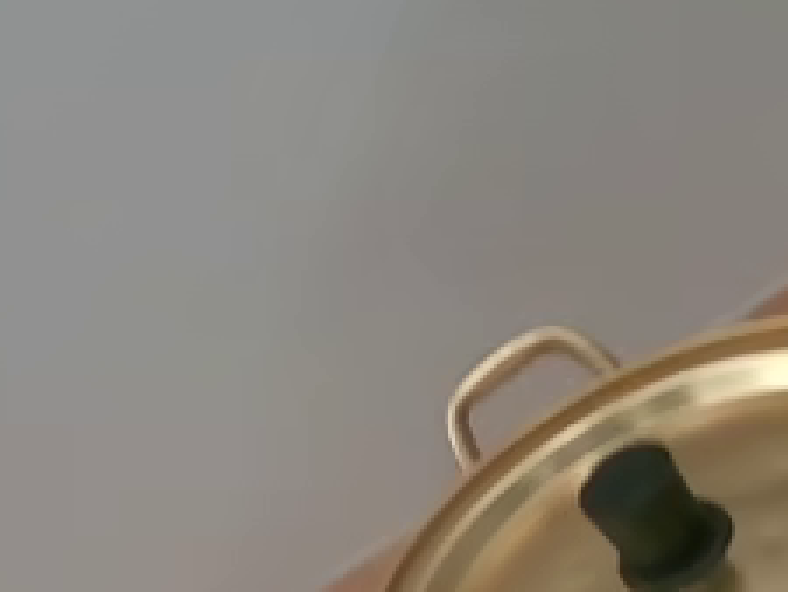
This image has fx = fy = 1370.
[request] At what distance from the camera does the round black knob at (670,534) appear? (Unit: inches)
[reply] About 11.6 inches.
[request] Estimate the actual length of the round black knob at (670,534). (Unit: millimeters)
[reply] About 33 millimeters.
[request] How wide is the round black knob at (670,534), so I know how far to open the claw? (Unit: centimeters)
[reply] About 2.0 centimeters.
